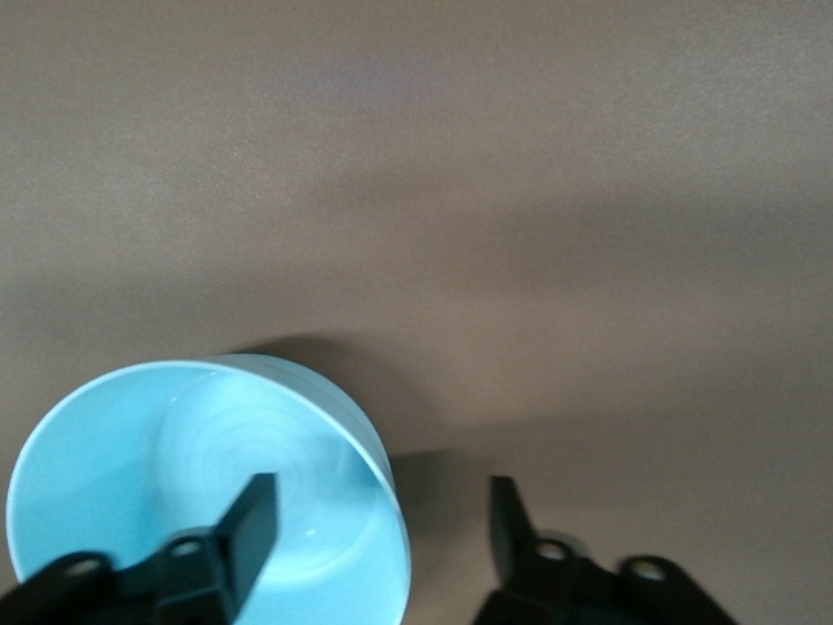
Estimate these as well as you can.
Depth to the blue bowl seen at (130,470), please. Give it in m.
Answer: 0.176
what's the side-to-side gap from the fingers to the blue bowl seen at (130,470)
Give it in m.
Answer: 0.091 left
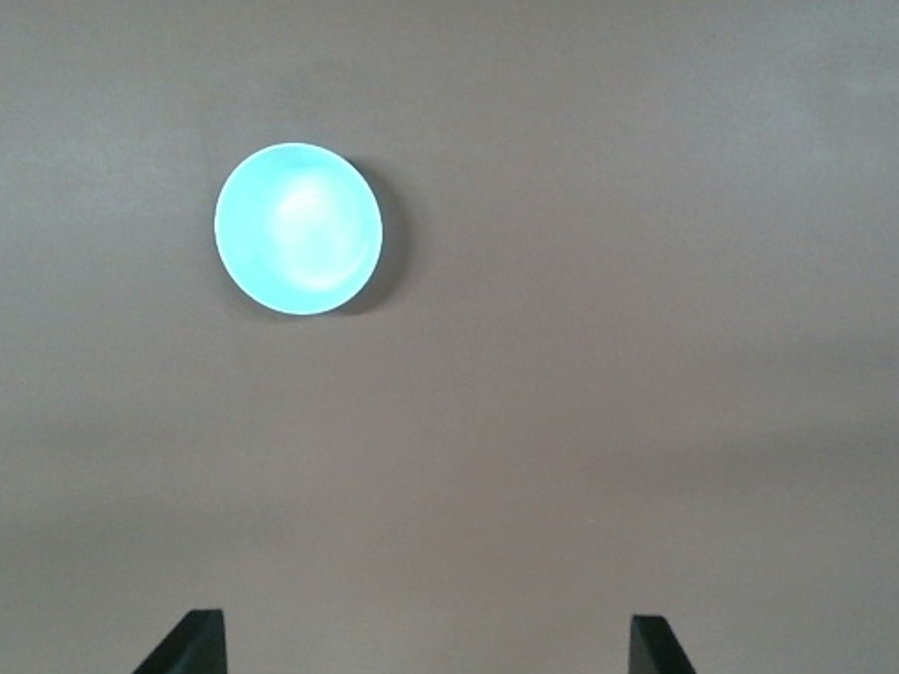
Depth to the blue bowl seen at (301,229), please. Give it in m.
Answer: 0.532
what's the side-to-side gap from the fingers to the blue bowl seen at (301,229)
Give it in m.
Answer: 0.123 left
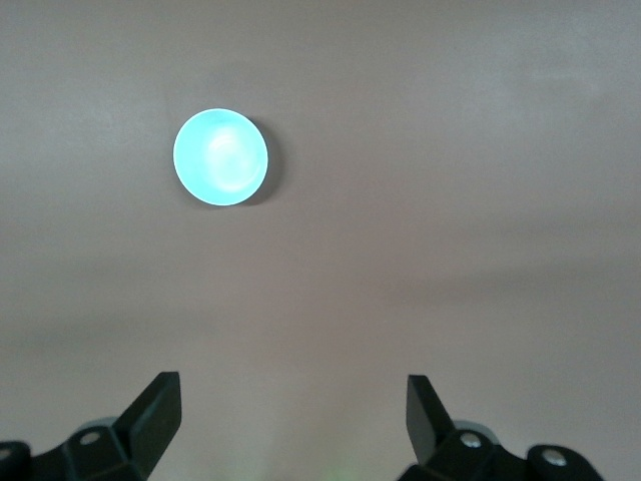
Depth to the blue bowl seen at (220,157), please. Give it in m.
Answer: 0.528
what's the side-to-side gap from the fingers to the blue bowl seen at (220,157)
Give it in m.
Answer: 0.125 left
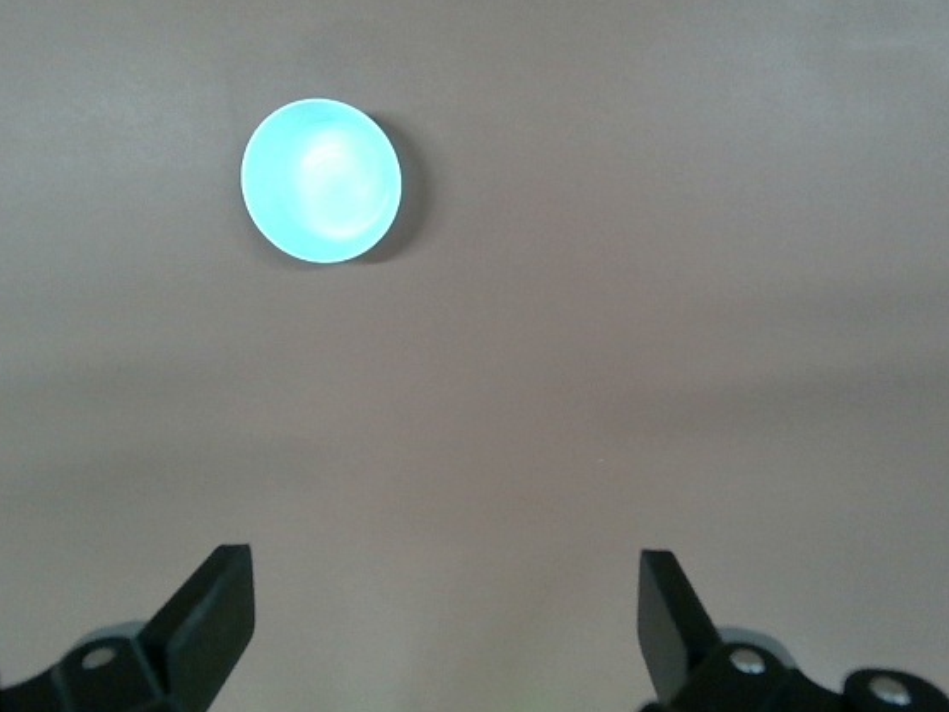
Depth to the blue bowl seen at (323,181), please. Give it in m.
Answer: 0.531
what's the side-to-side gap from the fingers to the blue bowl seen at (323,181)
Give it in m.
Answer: 0.124 left
